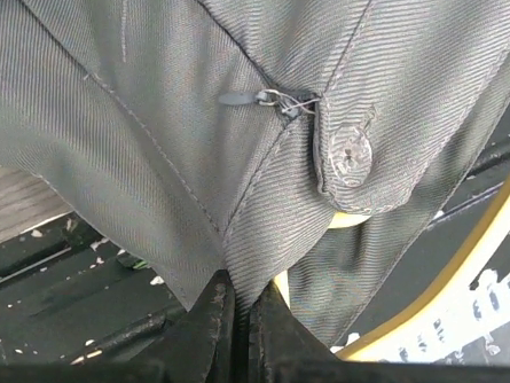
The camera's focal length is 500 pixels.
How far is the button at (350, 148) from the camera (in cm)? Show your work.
Real size: about 1.4 cm
Edge pixels: (350, 126), (350, 187)
Apparent size = 187 - 126 = 61 px
Distance = focal length * real size / apparent size = 500 * 1.4 / 61 = 11.5 cm
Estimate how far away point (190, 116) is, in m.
0.137
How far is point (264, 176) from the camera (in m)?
0.121
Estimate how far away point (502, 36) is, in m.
0.120
